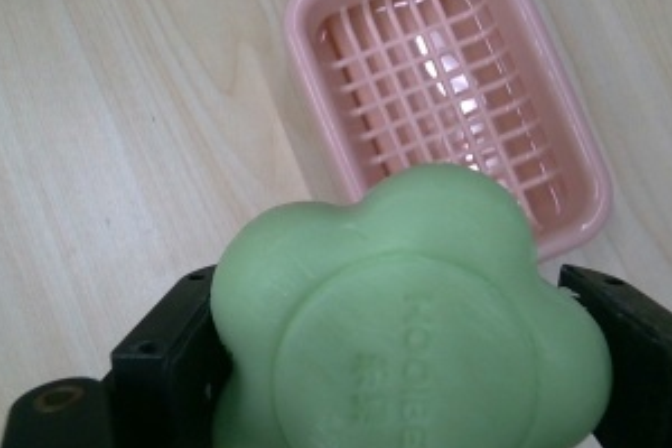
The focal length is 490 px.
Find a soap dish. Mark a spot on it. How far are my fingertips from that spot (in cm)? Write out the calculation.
Where the fingertips would meet: at (387, 285), depth ~ 11.2 cm
Soap dish: at (431, 70), depth ~ 18.3 cm
Ahead = object depth - fingertip depth = 18.3 - 11.2 = 7.1 cm
Right of the fingertips ~ 2.2 cm
Down from the fingertips ~ -7.7 cm
Total distance = sqrt(ahead**2 + right**2 + down**2) = sqrt(7.1**2 + 2.2**2 + (-7.7)**2) = 10.7 cm
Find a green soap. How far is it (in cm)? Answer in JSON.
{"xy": [420, 384], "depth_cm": 6.5}
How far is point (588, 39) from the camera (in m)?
0.198
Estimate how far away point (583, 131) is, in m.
0.164
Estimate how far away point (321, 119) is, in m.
0.166
